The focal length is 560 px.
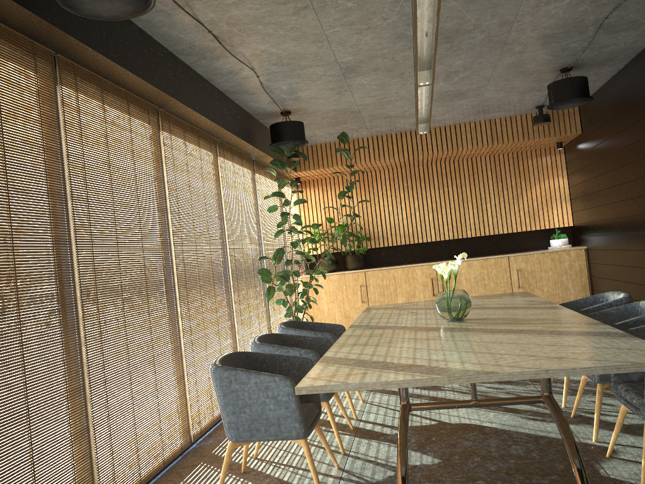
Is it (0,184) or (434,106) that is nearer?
(0,184)

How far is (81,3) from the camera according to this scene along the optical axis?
9.75 ft

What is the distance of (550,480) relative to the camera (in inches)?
139

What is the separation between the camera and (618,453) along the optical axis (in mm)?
3837

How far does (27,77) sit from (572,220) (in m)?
9.04

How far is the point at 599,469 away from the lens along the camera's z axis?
3.62m

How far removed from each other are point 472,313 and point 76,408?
10.5 feet

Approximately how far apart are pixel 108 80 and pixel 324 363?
2692 millimetres

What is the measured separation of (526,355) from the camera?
9.63 feet

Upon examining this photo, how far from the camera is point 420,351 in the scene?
3.37 metres

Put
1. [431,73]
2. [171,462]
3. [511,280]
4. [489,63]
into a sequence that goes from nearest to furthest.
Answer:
[431,73] → [171,462] → [489,63] → [511,280]

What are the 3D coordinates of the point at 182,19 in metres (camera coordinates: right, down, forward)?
(-1.07, -1.71, 4.30)

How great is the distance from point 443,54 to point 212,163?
9.00 feet

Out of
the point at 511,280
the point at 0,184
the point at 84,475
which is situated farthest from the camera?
the point at 511,280

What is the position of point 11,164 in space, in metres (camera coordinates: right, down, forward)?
(-1.74, -0.43, 3.12)

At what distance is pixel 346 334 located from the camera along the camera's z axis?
4.46 m

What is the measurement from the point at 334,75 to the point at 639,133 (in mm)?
3730

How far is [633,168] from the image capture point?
272 inches

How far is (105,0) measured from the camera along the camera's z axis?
2957 mm

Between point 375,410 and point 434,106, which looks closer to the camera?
point 375,410

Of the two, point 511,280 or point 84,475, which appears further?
point 511,280

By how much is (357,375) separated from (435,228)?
7.69 meters

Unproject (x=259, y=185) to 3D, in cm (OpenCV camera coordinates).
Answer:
(-92, -82, 810)
